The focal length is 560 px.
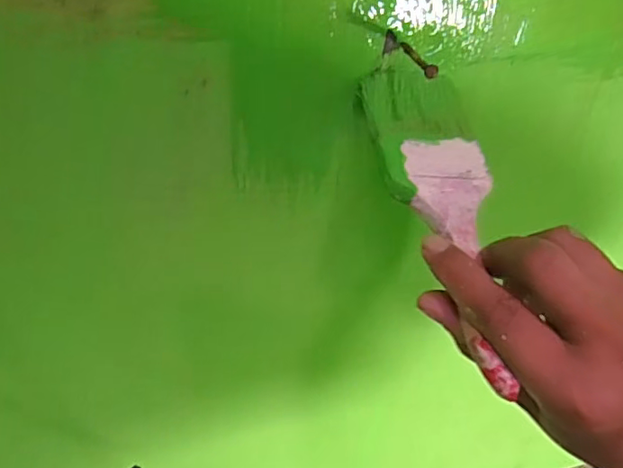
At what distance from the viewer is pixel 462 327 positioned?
0.794 feet

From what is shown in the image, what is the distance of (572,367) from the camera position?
0.207 meters

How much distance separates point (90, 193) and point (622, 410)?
269 millimetres

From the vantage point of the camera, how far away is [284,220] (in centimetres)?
35.7

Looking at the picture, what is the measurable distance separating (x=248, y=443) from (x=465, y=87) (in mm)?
364

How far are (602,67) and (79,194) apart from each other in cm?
32.8

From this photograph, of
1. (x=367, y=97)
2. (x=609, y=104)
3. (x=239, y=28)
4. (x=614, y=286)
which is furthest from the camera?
(x=609, y=104)

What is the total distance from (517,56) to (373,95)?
0.099 m

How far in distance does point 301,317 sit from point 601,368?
0.779ft

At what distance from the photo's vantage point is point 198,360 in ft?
1.319

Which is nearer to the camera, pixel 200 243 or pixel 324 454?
pixel 200 243

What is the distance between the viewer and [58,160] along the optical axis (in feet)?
0.944

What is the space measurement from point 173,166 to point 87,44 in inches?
2.93

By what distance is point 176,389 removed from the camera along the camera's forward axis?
0.418m

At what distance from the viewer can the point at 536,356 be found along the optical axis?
21.4cm

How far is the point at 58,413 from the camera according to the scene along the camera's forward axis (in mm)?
403

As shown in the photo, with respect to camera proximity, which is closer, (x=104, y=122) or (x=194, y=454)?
(x=104, y=122)

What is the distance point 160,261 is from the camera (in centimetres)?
33.8

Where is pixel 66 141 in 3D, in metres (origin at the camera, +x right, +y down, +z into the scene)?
(-0.125, -0.047, 0.283)

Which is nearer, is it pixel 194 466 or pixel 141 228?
pixel 141 228

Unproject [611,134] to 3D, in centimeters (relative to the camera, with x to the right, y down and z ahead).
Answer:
(21.4, -7.1, 39.7)

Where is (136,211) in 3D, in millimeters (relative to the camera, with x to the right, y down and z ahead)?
(-99, -13, 313)

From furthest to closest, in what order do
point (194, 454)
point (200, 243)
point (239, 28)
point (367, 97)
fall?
point (194, 454) → point (200, 243) → point (367, 97) → point (239, 28)
